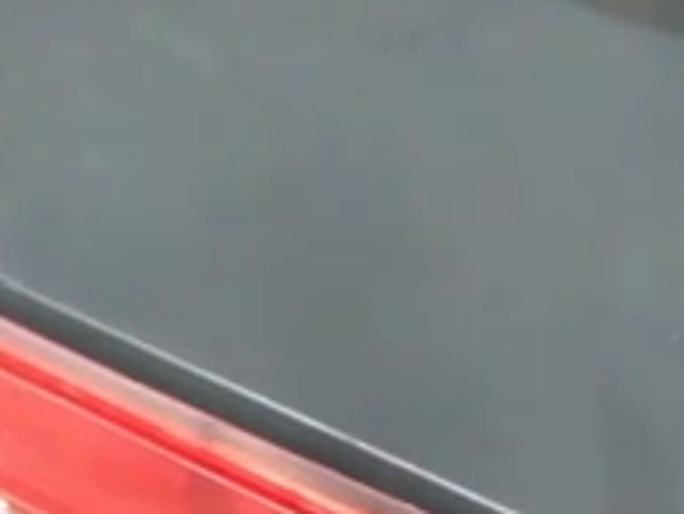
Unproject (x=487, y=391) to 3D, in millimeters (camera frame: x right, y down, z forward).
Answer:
(31, 28, 241)

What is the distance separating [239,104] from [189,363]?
0.07 m

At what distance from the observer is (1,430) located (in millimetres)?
263

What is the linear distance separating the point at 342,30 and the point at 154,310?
9.7cm

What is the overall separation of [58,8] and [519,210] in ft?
0.44

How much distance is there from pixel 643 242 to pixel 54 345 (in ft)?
0.44

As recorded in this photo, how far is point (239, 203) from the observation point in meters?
0.27

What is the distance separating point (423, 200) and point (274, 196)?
3.5 centimetres

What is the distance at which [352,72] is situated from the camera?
0.29 metres

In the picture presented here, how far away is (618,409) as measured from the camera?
23.9 centimetres

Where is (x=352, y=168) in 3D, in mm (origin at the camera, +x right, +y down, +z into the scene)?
(3, -21, 276)

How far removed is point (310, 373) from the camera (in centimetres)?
24.2

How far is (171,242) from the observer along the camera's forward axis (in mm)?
261

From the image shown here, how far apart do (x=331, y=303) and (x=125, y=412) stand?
0.05 m

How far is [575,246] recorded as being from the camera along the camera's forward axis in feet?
0.87

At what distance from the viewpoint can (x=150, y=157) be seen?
0.905ft

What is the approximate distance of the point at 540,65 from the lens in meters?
0.30

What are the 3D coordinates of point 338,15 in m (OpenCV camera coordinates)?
(-0.001, -0.064, 0.307)
